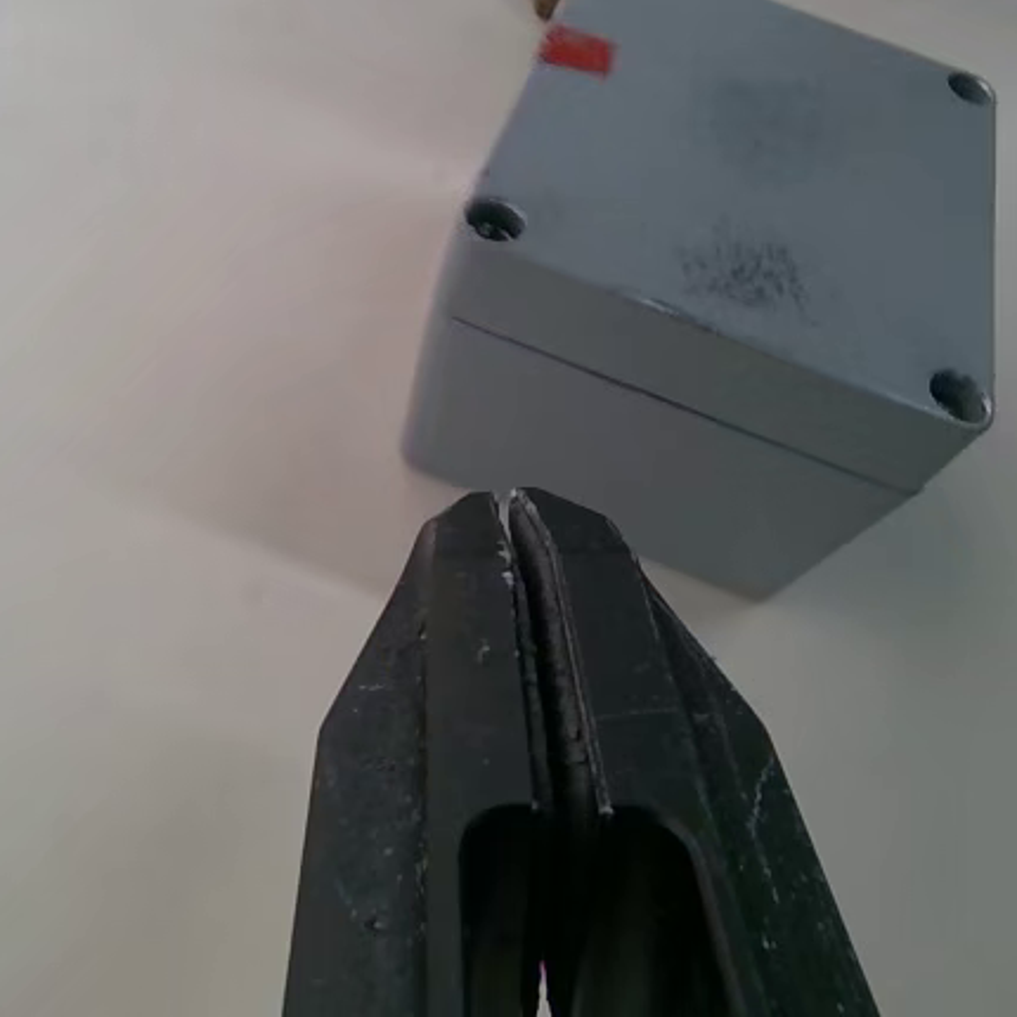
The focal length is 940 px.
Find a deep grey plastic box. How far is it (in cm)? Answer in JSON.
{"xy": [710, 320], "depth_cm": 11.0}
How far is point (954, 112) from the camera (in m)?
0.142
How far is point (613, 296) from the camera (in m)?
0.110
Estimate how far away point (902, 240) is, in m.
0.124
